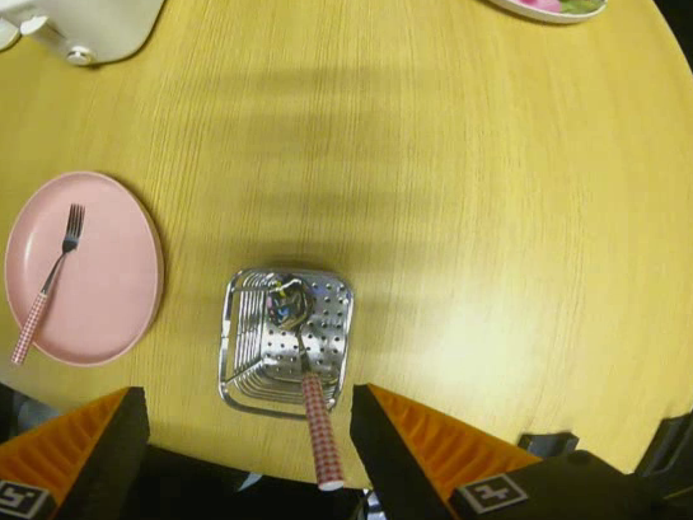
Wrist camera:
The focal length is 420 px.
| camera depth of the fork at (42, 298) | 0.334 m |
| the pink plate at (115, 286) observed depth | 0.346 m |
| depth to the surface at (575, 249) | 0.320 m |
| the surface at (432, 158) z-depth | 0.337 m |
